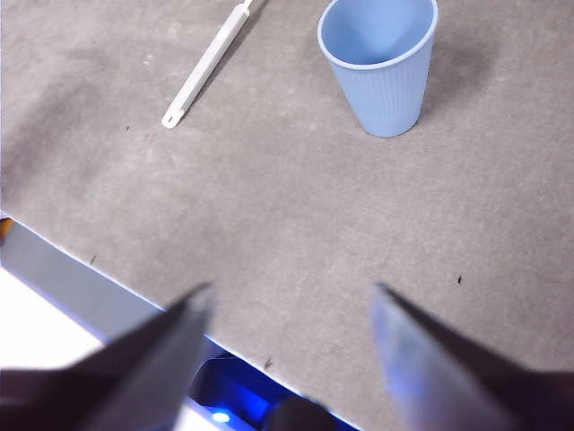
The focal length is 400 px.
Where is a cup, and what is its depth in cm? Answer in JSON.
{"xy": [375, 42], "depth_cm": 33.9}
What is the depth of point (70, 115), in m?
0.52
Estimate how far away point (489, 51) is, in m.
0.37
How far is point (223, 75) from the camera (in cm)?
45.9
